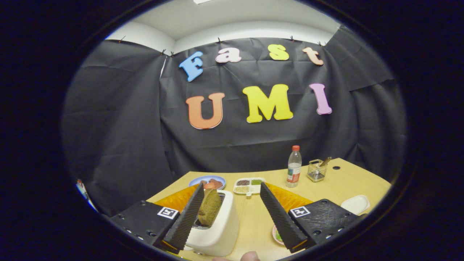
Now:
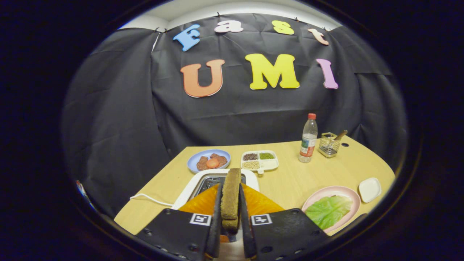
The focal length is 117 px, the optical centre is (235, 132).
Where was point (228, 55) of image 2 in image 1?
[228, 88]
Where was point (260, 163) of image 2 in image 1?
[250, 188]
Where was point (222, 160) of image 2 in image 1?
[218, 184]
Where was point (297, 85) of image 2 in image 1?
[290, 116]
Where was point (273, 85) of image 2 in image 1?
[268, 118]
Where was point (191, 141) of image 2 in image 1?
[194, 167]
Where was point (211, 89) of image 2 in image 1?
[213, 122]
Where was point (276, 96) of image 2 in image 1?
[271, 127]
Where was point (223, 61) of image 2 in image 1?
[223, 95]
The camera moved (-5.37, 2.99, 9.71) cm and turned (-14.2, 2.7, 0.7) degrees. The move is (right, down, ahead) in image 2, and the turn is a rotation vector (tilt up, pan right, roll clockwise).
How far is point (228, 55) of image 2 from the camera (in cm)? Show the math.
Match in image 1: (228, 88)
Lens distortion: too large to triangulate
Depth ≈ 64.6 cm
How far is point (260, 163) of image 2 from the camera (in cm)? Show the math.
Match in image 1: (250, 188)
Lens distortion: too large to triangulate
Depth ≈ 45.8 cm
